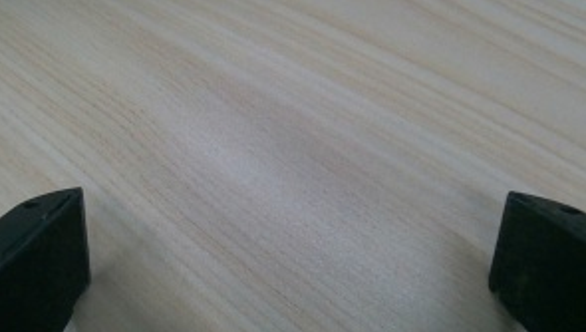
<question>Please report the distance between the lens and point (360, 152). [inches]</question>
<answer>4.6 in</answer>
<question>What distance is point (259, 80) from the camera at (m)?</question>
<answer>0.126 m</answer>
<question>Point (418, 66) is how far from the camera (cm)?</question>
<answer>13.3 cm</answer>
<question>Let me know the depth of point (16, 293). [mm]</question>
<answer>54 mm</answer>
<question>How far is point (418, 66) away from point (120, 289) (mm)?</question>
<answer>103 mm</answer>
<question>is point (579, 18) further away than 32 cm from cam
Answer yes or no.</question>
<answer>no</answer>
